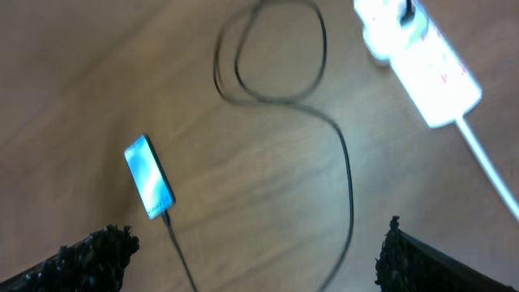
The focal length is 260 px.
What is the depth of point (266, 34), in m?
0.452
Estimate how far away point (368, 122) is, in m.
0.374
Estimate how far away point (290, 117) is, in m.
0.423
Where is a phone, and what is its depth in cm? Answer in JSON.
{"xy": [154, 187], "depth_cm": 52.6}
